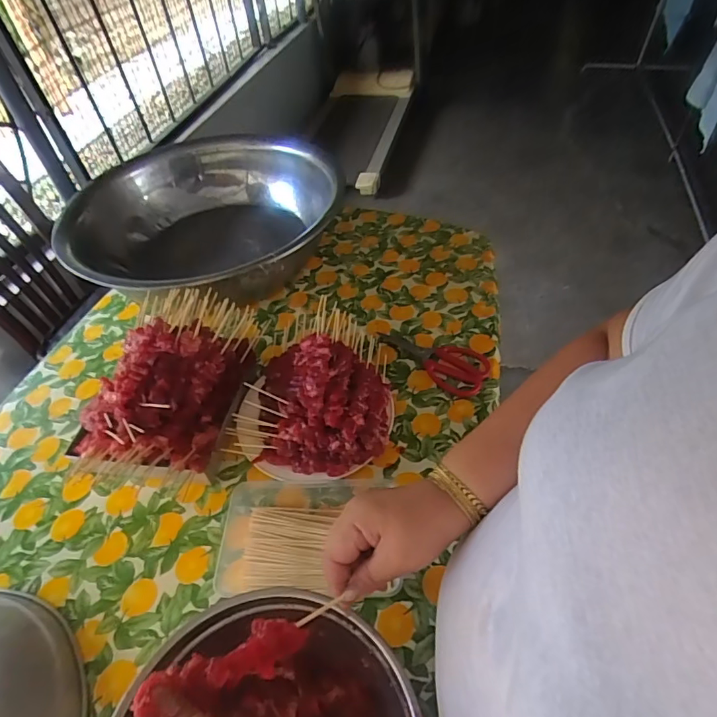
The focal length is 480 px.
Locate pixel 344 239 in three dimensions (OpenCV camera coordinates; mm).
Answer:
(-35, -294, 1180)

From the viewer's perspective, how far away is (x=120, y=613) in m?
0.615

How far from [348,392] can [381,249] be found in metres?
0.507

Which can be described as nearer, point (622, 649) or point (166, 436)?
point (622, 649)

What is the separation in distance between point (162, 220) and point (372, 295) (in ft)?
2.008

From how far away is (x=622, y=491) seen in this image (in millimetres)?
211

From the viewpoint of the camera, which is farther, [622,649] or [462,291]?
[462,291]

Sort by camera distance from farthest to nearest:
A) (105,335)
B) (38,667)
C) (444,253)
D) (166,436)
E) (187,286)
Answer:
(444,253), (105,335), (187,286), (166,436), (38,667)

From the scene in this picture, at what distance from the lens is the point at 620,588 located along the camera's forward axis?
0.194 meters

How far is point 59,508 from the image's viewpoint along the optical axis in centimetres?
72.7

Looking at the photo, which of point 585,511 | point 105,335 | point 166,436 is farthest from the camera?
point 105,335

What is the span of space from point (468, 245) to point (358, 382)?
53.9 centimetres

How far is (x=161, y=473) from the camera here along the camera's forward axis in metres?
0.737

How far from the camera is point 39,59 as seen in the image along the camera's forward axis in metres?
1.596

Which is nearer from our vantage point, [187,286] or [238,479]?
[238,479]

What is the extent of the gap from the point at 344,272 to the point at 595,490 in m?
0.907

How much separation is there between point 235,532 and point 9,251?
4.033 ft

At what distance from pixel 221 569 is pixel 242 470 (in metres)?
0.149

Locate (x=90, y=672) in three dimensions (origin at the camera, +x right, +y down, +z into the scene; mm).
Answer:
(-323, 379, 576)

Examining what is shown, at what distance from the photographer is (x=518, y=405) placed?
42.5 centimetres

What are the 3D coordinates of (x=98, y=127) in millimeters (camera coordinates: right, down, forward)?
(-1031, -915, 1887)

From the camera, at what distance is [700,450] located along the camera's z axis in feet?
0.636

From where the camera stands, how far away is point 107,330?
999 millimetres
